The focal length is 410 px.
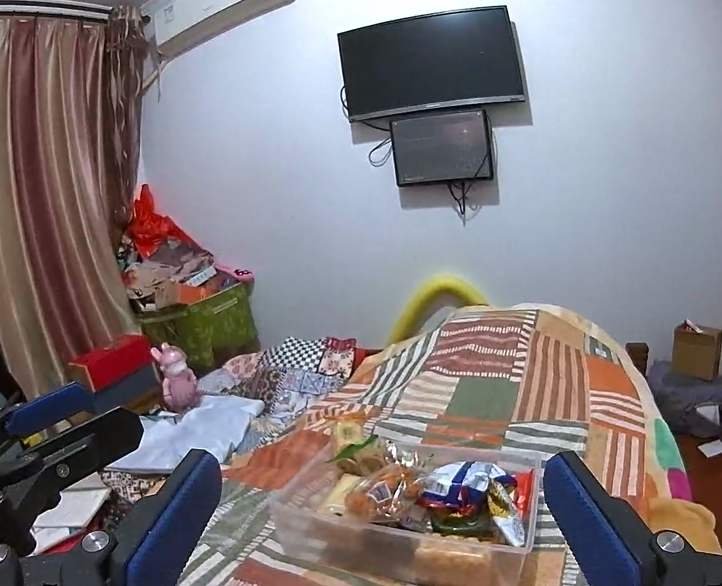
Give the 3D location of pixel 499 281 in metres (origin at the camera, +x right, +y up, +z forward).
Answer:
(0.585, 0.056, 1.657)

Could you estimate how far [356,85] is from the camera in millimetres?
1576

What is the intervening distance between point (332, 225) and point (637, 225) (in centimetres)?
134.1

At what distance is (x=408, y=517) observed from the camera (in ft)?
1.088

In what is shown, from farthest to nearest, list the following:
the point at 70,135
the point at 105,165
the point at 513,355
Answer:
the point at 105,165
the point at 70,135
the point at 513,355

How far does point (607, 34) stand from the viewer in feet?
3.938

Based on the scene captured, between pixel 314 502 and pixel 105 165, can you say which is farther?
pixel 105 165

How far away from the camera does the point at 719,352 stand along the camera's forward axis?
1.081 meters

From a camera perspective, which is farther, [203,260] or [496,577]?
[203,260]

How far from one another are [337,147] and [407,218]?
1.488 ft

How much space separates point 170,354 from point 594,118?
5.834 ft

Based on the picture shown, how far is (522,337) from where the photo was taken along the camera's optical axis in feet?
2.490

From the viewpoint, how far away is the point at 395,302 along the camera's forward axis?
185.0 centimetres

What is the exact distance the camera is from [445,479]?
35.7cm

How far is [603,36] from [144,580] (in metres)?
1.924

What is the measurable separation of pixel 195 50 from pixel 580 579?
101.00 inches

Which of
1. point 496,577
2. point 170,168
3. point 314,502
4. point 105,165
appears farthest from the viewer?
point 170,168

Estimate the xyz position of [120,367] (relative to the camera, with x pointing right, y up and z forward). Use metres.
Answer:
(-0.785, -0.218, 1.140)

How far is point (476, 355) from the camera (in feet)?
2.425

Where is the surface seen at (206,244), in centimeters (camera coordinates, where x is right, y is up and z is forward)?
(-85.4, 28.2, 214.1)

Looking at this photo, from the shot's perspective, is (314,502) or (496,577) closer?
(496,577)

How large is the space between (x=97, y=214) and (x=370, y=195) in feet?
4.513

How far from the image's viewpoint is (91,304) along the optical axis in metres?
1.646
